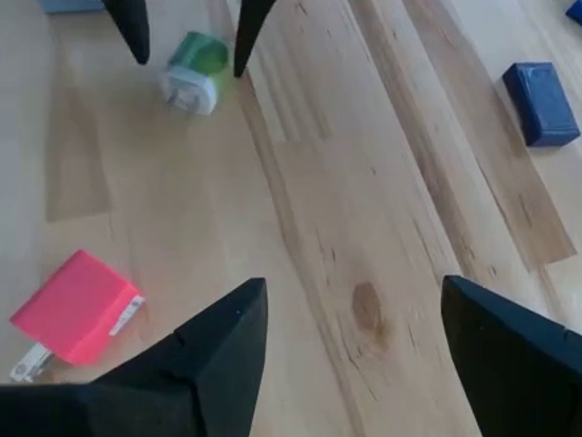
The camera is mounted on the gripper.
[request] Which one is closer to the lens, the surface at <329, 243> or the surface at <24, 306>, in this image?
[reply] The surface at <24, 306>.
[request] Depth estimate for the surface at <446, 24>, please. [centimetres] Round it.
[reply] 32 cm.
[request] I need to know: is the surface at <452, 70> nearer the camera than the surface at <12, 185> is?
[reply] No.
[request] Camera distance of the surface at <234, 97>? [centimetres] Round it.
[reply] 27 cm.
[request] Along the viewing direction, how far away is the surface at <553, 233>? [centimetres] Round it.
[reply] 27 cm.
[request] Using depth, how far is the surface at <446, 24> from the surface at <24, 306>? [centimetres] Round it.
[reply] 32 cm.
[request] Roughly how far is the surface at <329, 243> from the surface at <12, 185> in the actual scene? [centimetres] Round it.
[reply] 17 cm.
